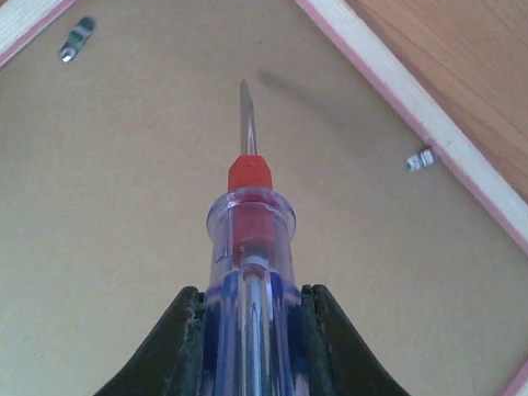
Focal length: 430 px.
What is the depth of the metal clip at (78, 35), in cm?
21.1
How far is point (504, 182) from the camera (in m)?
0.254
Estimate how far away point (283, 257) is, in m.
0.102
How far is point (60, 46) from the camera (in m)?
0.208
